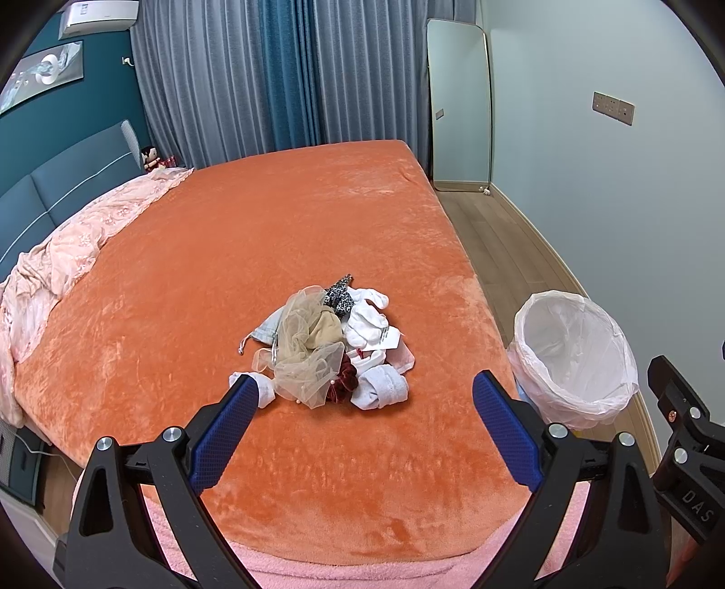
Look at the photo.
pixel (229,362) camera range (cm): 41.0
the orange bed seen at (227,254) z distance from camera (cm): 66.0
larger camera distance the bin seen at (573,358) or pixel (270,205): pixel (270,205)
straight-line distance the orange bed seen at (227,254) to the bin seen at (573,358) (cm): 85.9
pixel (229,476) distance from lens (cm): 26.8
direct distance pixel (300,472)–pixel (244,517) (cm): 9.8
